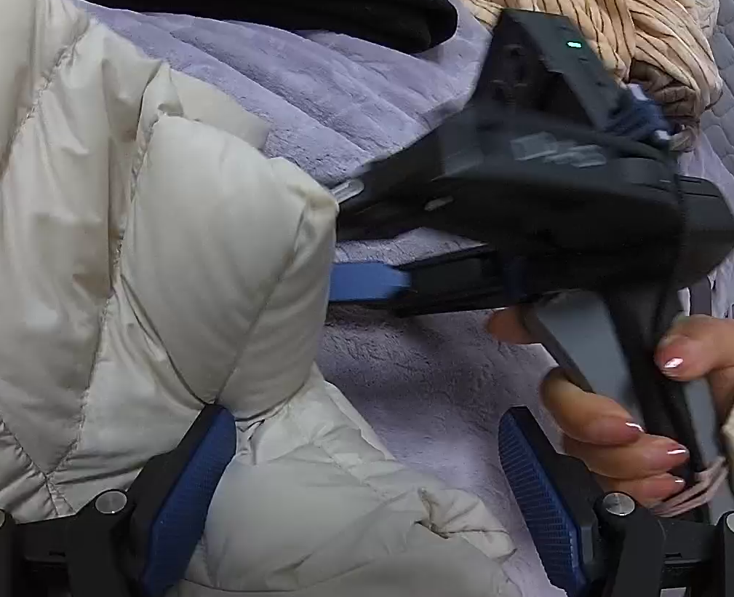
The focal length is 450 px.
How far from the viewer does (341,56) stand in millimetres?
299

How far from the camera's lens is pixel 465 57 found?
39.2cm

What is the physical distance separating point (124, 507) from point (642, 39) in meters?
0.652

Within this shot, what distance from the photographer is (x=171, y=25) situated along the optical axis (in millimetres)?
228

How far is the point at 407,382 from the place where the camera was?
0.217 meters

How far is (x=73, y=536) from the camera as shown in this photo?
6.1 cm

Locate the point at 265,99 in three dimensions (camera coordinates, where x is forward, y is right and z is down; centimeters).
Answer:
(24.5, -6.1, -11.9)

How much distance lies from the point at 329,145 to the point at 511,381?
0.175 meters

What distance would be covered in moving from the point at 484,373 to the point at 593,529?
0.174 metres

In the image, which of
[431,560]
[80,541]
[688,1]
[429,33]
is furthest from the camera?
[688,1]

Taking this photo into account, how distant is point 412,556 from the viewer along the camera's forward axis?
0.293 ft

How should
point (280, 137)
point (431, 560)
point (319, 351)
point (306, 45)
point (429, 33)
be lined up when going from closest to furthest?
point (431, 560) < point (319, 351) < point (280, 137) < point (306, 45) < point (429, 33)

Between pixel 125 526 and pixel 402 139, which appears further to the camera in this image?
pixel 402 139

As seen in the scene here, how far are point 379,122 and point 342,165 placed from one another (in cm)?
5.9

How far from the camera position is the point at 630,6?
41.5 centimetres

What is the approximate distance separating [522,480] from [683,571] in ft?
0.155

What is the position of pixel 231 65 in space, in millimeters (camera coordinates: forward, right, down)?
(243, -84, -144)

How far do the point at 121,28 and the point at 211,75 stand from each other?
0.071m

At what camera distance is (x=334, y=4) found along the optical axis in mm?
292

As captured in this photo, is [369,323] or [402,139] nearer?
[369,323]

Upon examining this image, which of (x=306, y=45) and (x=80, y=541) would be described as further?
(x=306, y=45)

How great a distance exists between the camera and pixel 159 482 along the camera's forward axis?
0.266ft

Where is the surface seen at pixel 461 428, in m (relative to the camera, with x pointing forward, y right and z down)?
(0.217, 0.048, 0.066)
